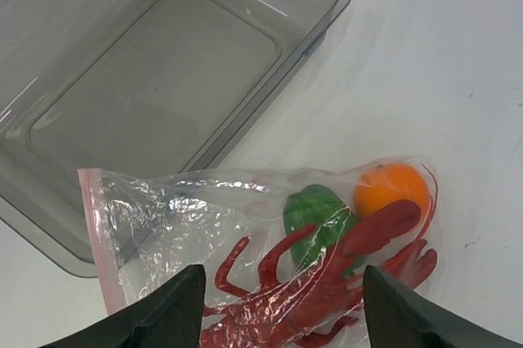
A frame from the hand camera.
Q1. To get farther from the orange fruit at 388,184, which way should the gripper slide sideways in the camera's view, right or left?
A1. left

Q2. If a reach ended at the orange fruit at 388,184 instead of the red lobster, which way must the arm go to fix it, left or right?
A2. left

